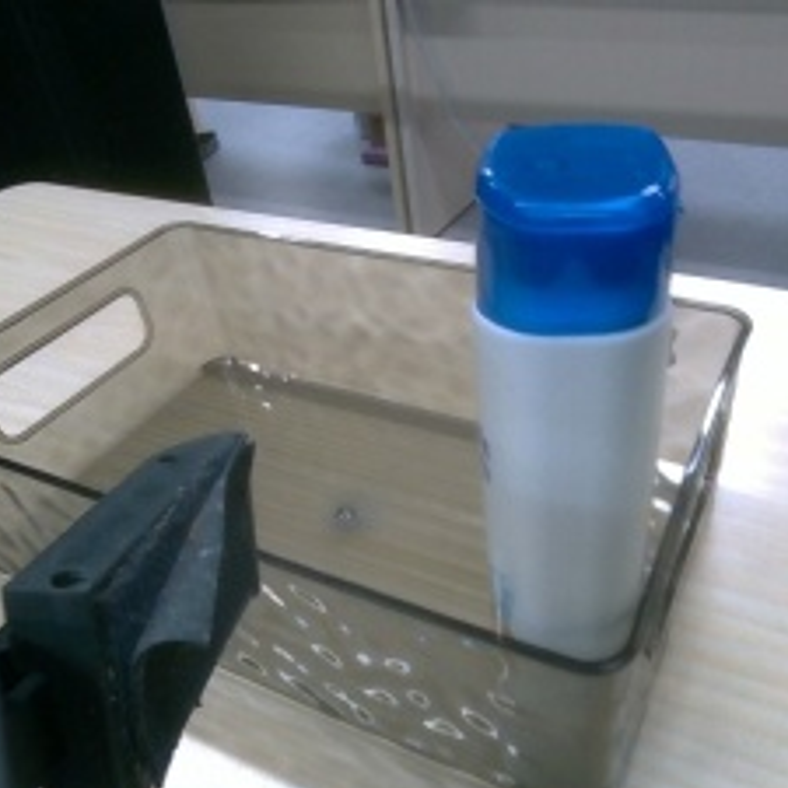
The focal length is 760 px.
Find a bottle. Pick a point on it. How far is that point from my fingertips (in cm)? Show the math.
Where the fingertips would meet: pixel (531, 464), depth ≈ 11.2 cm
Bottle: pixel (579, 183), depth ≈ 11.5 cm
Ahead = object depth − fingertip depth = 11.5 − 11.2 = 0.3 cm
Right of the fingertips ≈ 0.7 cm
Down from the fingertips ≈ -4.2 cm
Total distance = √(ahead² + right² + down²) = √(0.3² + 0.7² + (-4.2)²) = 4.3 cm
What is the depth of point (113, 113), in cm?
132.7
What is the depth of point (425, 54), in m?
1.490
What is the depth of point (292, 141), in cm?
251.3
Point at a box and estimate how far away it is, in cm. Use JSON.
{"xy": [295, 341], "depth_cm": 36.6}
